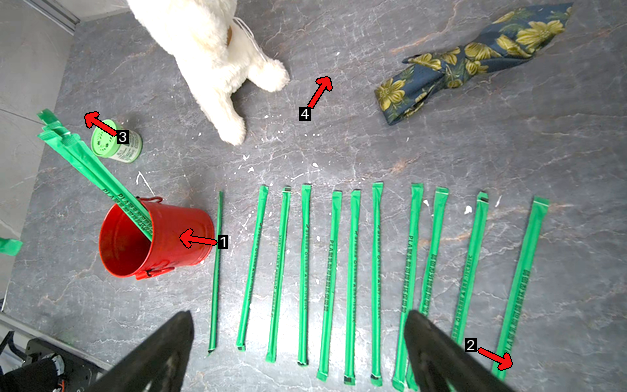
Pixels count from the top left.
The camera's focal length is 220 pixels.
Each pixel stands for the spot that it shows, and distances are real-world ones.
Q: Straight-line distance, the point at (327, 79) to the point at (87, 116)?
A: 57.0 cm.
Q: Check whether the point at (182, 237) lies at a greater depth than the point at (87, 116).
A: Nope.
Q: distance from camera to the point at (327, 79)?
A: 35.7 cm.
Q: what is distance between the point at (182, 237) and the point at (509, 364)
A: 42.3 cm.
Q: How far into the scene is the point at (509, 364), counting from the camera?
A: 24.4 cm.
